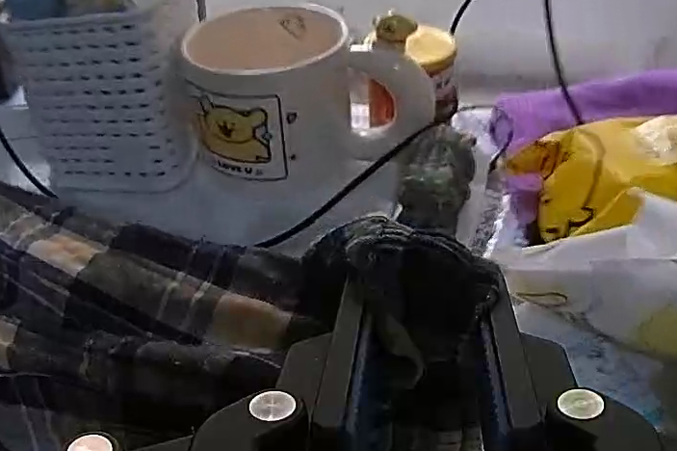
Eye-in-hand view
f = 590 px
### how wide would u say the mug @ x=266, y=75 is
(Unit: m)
Best guess: 0.133 meters.

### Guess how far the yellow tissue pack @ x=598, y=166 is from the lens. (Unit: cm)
Approximately 25.5 centimeters.

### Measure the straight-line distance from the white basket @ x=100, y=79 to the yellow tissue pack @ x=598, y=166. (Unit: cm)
Close to 25.9 centimeters.

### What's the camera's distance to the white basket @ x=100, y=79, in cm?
The depth is 28.6 centimeters.

